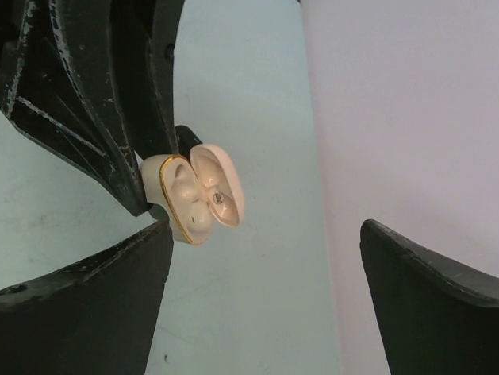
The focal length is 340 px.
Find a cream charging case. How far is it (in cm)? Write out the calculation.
Location: (194, 187)
Opposite edges: (159, 204), (241, 184)
Size in pixels = sqrt((241 - 159)**2 + (204 - 184)**2) = 84 px
Actual size ~ 4.4 cm
Depth = focal length * actual size / size in pixels = 340 * 4.4 / 84 = 17.8 cm
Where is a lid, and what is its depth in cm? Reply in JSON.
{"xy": [213, 164], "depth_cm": 18.3}
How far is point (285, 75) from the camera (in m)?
0.773
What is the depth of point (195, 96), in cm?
54.5
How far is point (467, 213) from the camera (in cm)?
64.1
